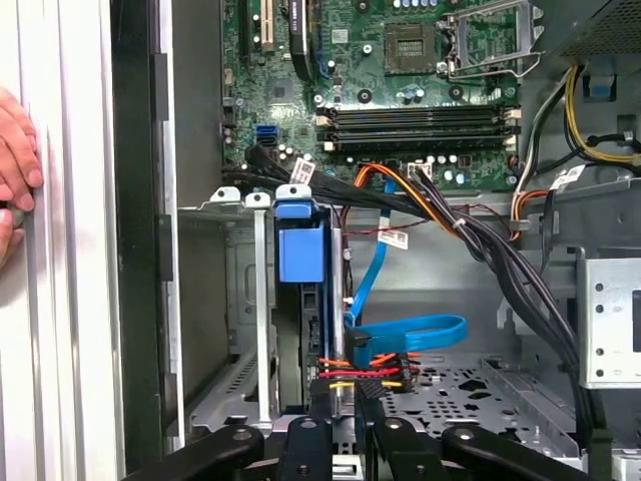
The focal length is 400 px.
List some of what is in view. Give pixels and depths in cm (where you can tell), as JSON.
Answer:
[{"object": "blue flat cable", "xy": [407, 337]}, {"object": "disk", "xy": [311, 331], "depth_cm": 20.2}]

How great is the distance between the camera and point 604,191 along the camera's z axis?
0.694 ft

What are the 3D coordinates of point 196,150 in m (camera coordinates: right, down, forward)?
(-0.081, -0.063, 0.264)

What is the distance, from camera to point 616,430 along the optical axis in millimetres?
209

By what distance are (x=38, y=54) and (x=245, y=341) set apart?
1.088 feet

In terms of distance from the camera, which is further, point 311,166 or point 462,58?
point 462,58

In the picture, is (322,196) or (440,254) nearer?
(322,196)

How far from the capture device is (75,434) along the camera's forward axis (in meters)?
0.37

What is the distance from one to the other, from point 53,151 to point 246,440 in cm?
37.9

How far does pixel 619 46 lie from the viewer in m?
0.28

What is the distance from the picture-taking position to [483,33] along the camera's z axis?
12.73 inches

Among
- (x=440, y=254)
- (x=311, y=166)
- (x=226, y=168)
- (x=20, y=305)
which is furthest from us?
(x=20, y=305)

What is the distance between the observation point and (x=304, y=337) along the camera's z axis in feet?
0.66

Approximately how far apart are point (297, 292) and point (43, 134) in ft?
1.07

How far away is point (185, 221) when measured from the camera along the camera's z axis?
257 millimetres

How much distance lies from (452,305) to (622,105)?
0.713 feet

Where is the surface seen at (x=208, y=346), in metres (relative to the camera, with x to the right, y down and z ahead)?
(-0.078, 0.073, 0.285)

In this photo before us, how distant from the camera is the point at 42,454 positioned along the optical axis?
1.236ft
